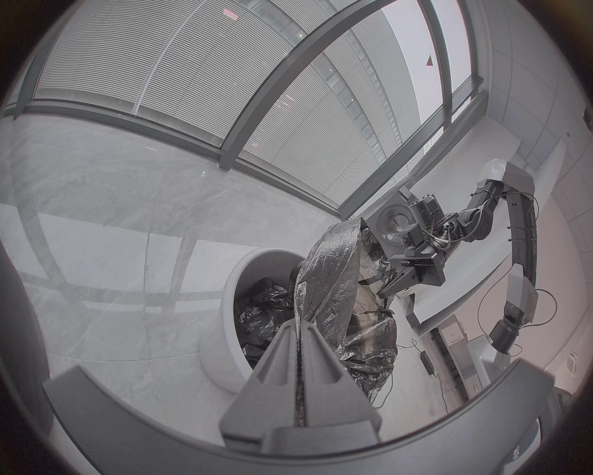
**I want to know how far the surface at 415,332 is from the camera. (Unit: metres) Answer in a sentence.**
The distance from the camera to the surface at 415,332 is 1.156 m.

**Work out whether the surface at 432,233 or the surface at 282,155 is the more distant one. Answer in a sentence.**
Seen from the camera, of the surface at 432,233 and the surface at 282,155 the further one is the surface at 282,155.

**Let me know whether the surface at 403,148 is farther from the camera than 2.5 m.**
nope

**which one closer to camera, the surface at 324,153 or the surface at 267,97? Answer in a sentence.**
Looking at the surface at 324,153 and the surface at 267,97, what sits nearer the lens is the surface at 267,97.

